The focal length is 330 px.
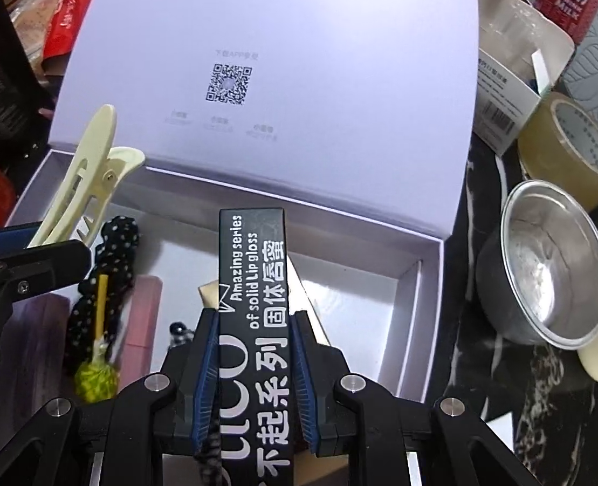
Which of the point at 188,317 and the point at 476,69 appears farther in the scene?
the point at 188,317

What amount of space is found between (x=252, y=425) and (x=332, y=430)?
0.040 metres

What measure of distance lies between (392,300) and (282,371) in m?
0.094

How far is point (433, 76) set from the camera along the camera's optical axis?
0.411ft

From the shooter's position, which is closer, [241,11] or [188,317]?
[241,11]

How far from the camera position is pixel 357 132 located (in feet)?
0.434

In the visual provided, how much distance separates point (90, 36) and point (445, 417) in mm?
234

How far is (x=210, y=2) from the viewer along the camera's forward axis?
0.129m

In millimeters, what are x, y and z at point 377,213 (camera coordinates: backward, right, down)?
(-137, 33, -12)

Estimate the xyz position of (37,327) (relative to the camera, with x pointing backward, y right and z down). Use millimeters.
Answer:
(-123, -128, 44)

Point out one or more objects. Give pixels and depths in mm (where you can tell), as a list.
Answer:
- polka-dot hair tie (111, 273)
- black lip gloss carton (257, 338): 110 mm
- metal cup (548, 262)

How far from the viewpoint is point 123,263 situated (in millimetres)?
164

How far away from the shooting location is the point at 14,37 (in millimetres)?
139

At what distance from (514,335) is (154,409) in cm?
17.8

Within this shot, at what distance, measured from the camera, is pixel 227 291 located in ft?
0.376

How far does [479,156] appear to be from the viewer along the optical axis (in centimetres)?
23.2

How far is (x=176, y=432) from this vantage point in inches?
2.50

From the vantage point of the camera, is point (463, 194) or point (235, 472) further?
point (463, 194)
